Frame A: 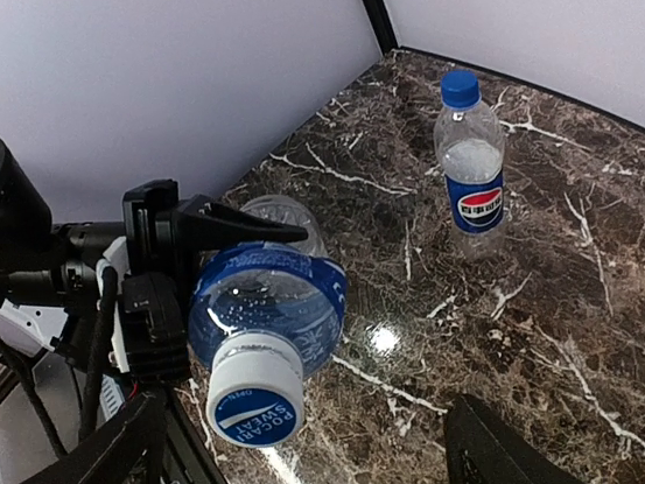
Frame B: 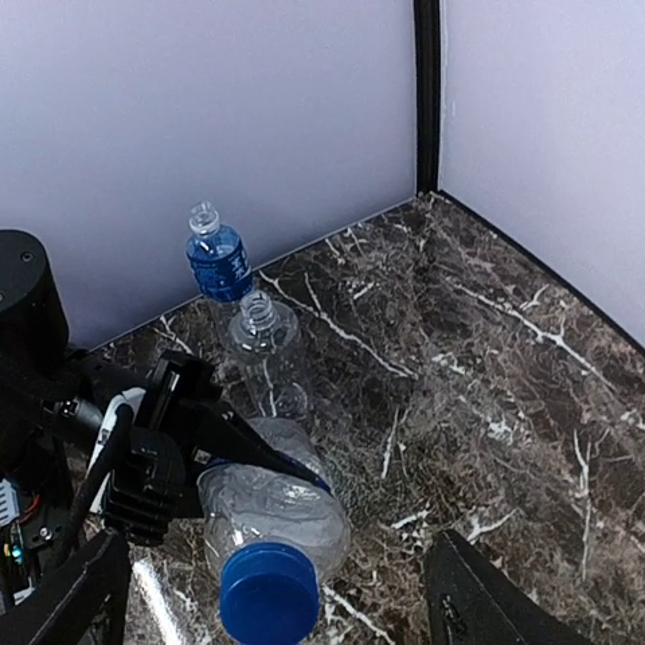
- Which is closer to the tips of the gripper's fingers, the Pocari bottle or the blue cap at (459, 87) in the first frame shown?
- The Pocari bottle.
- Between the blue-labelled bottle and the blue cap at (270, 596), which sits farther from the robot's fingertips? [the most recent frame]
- The blue-labelled bottle.
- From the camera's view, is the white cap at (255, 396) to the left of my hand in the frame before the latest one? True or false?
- True.
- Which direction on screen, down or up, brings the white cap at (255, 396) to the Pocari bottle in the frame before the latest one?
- Up.
